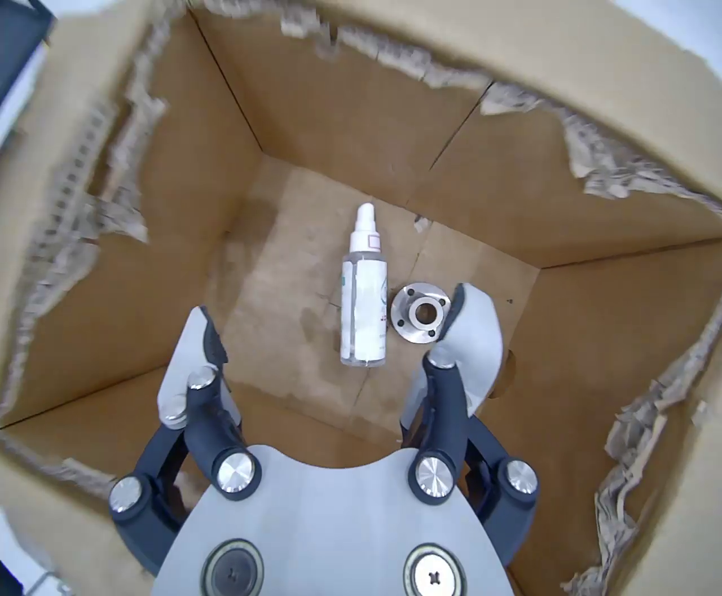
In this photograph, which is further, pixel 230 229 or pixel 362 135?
pixel 230 229

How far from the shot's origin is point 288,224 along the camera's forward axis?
0.256 m

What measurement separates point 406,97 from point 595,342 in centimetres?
19.0

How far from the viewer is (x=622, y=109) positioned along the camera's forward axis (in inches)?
4.08

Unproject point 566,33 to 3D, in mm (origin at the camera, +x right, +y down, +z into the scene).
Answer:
(100, -117, 105)

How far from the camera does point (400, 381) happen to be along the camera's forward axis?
255 mm

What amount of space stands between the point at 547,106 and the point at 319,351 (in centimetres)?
23.3

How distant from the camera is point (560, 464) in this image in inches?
6.18

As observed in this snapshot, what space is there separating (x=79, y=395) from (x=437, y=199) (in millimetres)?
270

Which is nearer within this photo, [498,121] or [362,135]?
[498,121]

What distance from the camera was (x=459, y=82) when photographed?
111mm

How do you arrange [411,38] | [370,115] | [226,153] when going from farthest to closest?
[226,153] → [370,115] → [411,38]

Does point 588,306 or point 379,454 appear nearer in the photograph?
point 588,306

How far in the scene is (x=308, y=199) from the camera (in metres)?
0.256

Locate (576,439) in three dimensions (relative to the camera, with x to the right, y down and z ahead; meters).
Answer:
(0.141, 0.090, 0.153)

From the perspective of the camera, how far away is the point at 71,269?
119 millimetres

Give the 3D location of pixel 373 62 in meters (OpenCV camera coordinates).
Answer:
(0.013, -0.102, 0.115)

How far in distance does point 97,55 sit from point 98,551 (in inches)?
8.49

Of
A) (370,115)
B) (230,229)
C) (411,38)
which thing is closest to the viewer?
(411,38)

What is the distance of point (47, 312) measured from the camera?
0.114 meters

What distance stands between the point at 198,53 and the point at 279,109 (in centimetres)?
5.2

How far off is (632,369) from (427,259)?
0.537 feet

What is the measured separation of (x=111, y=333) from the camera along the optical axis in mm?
157
